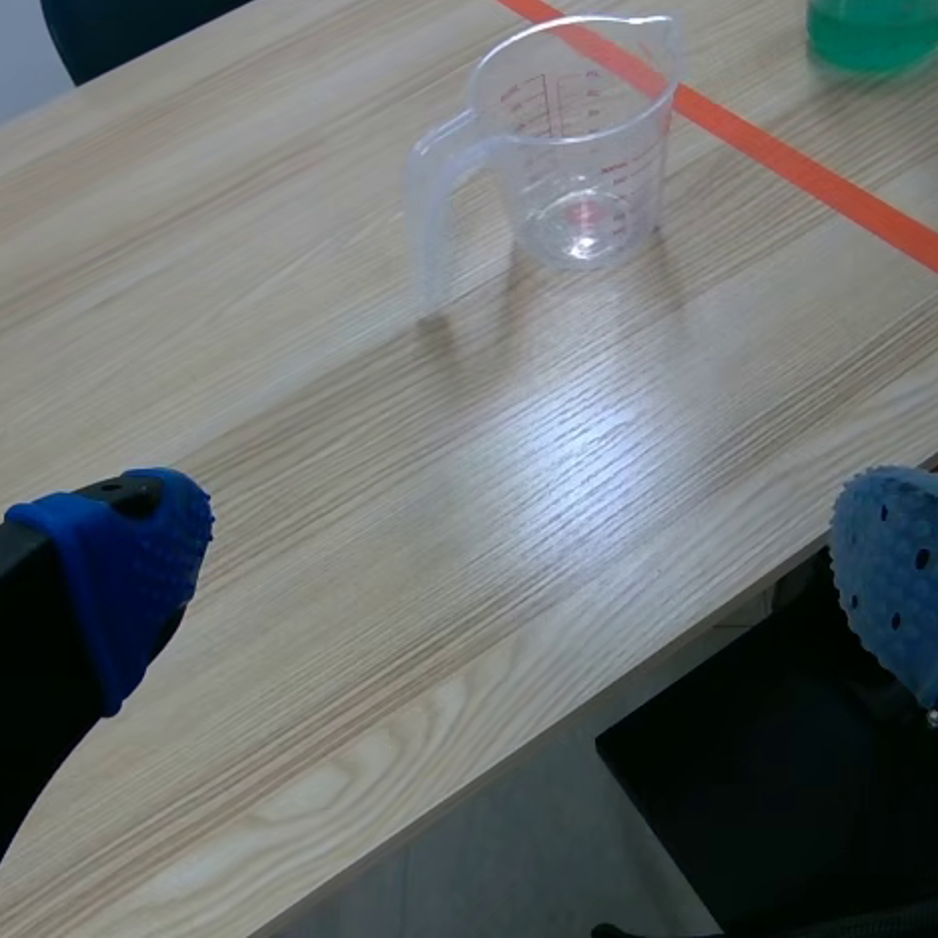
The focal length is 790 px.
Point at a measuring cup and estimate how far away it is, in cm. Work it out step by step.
Pixel: (570, 141)
Opposite edges: (408, 187), (668, 120)
Size in the image = √((668 − 408)² + (187 − 120)²) = 268 px
Physical size ≈ 11.4 cm
Distance = focal length × physical size ÷ size in the image = 790 × 11.4 ÷ 268 = 33.6 cm
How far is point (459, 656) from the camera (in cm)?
29.8
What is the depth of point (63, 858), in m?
0.284
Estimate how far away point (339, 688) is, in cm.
30.0
